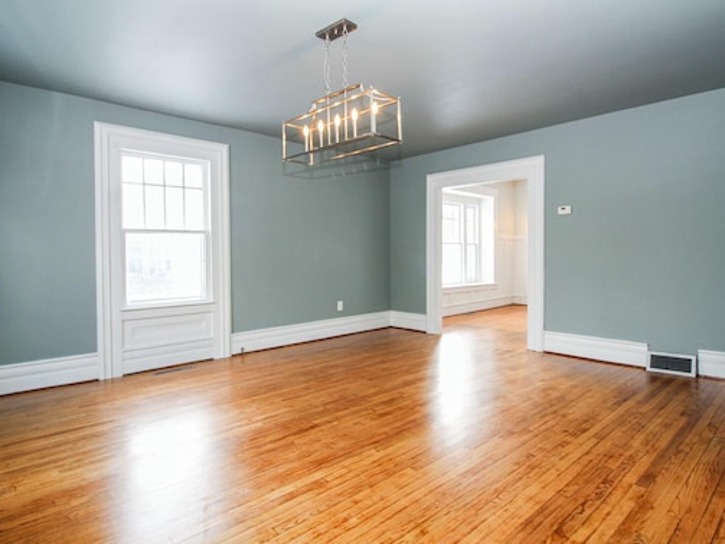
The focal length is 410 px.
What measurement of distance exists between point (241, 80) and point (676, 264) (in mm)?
4406

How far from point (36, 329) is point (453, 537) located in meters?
3.96

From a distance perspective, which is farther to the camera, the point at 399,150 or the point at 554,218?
the point at 399,150

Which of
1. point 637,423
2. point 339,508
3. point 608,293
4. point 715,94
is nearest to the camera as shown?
point 339,508

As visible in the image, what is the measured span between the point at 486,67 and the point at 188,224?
3482mm

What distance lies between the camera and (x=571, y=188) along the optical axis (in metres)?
4.60

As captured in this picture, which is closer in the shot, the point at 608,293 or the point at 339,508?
the point at 339,508

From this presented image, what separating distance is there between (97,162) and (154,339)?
184 centimetres

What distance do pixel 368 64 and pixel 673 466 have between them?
3.31 meters

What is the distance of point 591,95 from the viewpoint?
12.4ft

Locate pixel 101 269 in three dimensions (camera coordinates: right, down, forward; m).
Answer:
(-2.50, -0.03, 4.16)

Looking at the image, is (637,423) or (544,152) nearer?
(637,423)

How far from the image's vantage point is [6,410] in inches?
134

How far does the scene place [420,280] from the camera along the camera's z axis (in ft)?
20.9

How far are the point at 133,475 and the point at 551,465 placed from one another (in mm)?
2300

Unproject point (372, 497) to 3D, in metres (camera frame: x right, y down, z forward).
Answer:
(0.06, 1.10, 2.05)

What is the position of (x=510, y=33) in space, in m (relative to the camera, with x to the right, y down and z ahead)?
(1.00, -1.60, 2.71)

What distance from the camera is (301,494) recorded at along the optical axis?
2.10 metres

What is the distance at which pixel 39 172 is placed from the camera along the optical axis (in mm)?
3857

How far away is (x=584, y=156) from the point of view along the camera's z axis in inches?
177

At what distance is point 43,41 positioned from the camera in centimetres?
294

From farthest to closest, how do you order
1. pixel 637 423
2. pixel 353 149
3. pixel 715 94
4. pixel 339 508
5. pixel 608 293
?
pixel 353 149 > pixel 608 293 > pixel 715 94 > pixel 637 423 > pixel 339 508

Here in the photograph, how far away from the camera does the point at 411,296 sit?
6498 mm
